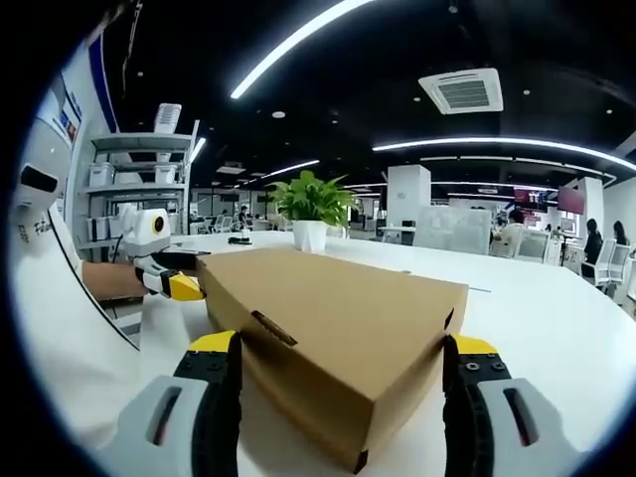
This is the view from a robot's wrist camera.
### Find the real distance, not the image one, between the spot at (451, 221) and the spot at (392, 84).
2.13 m.

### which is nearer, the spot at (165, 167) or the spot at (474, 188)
The spot at (165, 167).

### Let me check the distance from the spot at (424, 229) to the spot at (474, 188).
5.34 m.

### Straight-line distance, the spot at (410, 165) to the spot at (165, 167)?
5.55 m.

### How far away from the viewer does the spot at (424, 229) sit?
1.15 m.

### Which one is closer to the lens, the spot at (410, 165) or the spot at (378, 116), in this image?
The spot at (378, 116).

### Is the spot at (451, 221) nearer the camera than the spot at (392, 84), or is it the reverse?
The spot at (451, 221).

